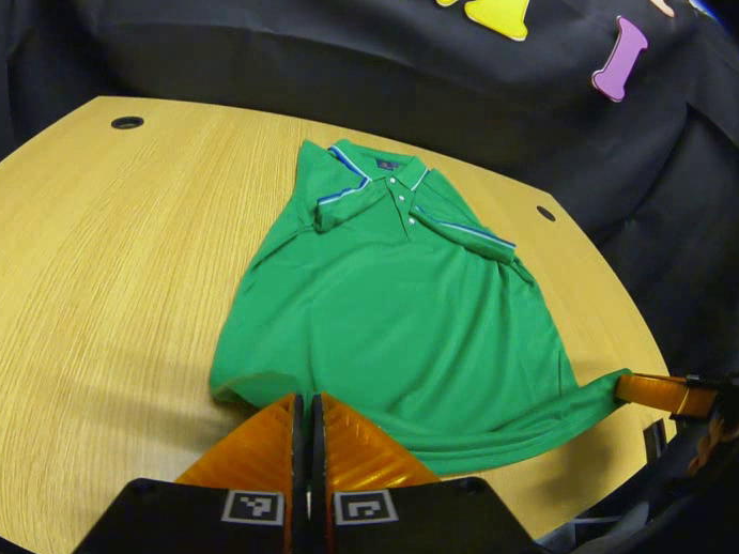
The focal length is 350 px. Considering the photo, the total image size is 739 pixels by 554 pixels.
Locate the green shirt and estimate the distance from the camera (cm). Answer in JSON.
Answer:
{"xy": [376, 310], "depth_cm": 27.2}

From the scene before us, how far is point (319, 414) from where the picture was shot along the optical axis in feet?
0.42

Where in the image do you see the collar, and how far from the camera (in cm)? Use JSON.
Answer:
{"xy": [376, 169], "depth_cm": 42.6}

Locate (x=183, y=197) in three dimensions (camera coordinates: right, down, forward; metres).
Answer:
(-0.177, -0.088, 0.286)

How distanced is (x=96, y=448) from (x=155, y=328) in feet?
0.33

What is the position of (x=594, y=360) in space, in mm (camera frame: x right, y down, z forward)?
(273, 113, 332)

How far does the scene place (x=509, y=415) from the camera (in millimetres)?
238

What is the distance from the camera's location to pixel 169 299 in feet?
0.69

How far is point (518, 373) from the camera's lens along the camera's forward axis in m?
0.27

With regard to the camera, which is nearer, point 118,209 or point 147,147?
point 118,209

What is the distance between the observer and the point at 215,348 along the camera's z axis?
7.93 inches

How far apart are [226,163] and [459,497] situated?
397mm

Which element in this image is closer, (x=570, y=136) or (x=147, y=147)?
(x=147, y=147)

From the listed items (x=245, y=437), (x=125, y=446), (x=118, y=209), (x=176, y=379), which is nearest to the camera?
(x=245, y=437)

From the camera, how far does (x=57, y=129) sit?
29.1cm

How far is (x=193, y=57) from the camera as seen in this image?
0.36m

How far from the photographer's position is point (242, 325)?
21.8 cm

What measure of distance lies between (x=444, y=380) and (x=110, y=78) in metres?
0.66

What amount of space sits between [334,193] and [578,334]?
34.3 centimetres
